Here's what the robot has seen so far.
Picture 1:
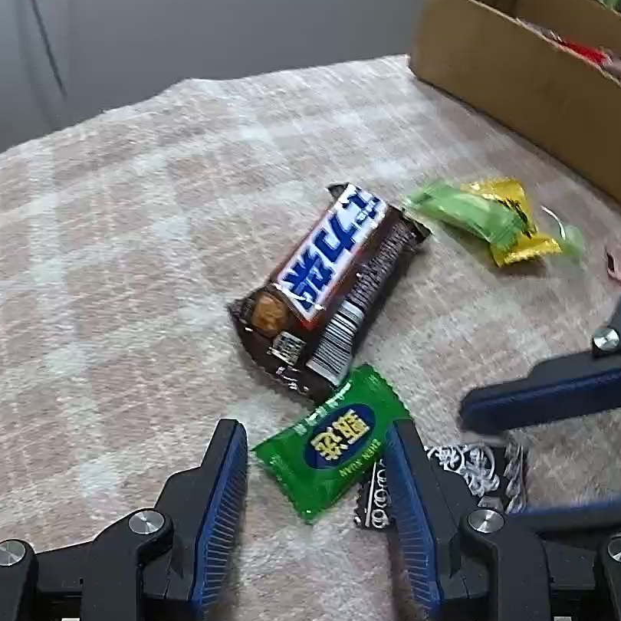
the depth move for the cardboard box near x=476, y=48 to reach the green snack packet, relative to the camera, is closer
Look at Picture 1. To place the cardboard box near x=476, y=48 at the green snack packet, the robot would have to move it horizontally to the left in the image.
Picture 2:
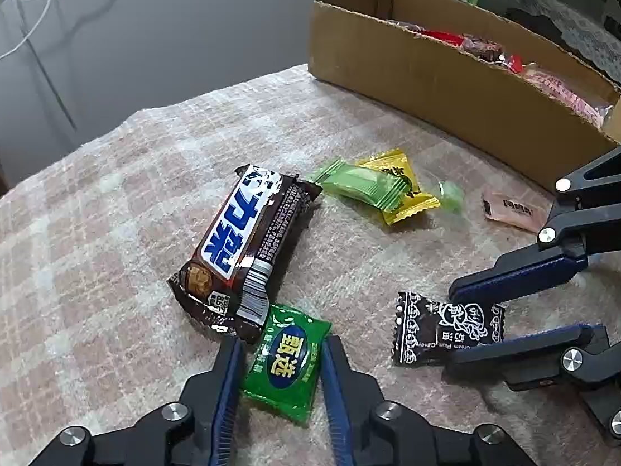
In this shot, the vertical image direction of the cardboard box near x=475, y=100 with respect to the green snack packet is up.
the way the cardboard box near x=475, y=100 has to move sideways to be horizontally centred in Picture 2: left.
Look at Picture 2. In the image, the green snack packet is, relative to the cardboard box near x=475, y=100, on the left.
